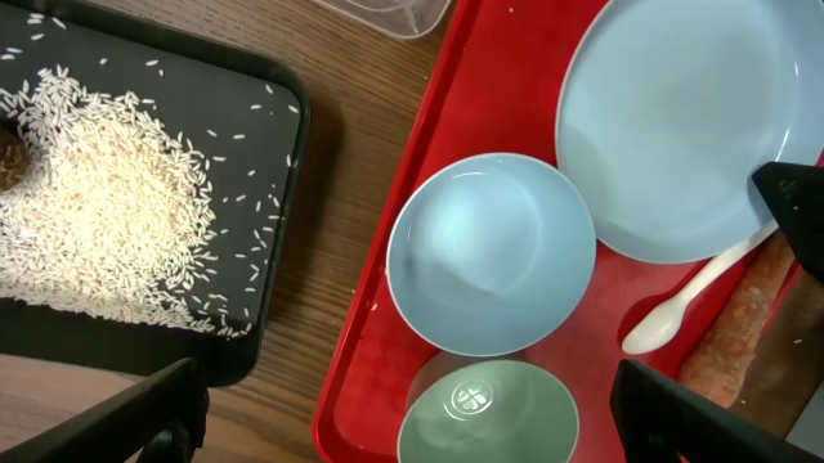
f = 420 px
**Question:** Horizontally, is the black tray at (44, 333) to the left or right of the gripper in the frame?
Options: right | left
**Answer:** left

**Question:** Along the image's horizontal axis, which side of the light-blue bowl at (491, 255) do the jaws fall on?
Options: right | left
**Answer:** left

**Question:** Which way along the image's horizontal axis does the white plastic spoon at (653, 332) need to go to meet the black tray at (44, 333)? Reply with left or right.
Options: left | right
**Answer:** left

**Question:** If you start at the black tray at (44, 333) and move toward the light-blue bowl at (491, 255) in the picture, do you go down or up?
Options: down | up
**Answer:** up

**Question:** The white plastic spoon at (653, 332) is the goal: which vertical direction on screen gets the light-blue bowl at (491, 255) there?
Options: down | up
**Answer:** down

